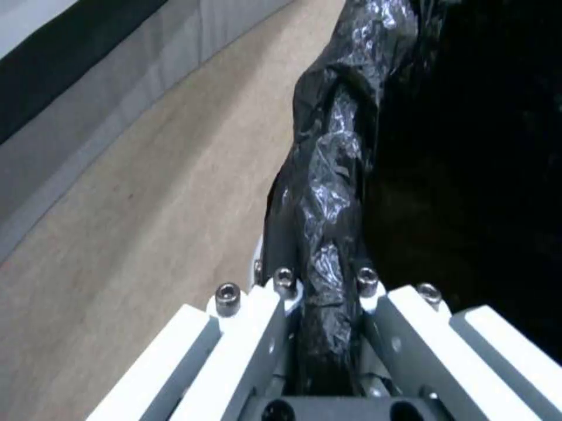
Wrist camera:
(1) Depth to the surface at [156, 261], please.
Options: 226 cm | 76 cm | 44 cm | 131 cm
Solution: 44 cm
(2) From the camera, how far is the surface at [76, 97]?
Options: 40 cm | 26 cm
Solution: 40 cm
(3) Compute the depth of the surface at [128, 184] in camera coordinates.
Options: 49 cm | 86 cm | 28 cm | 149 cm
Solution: 49 cm
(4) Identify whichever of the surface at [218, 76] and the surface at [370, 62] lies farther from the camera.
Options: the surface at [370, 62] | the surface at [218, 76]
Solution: the surface at [218, 76]
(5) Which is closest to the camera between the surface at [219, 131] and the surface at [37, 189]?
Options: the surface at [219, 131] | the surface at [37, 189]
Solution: the surface at [37, 189]
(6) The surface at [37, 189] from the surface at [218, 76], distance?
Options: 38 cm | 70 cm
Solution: 38 cm
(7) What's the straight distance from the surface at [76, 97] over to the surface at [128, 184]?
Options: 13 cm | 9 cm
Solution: 13 cm
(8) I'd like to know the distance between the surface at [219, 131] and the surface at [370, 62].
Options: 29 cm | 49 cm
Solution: 49 cm
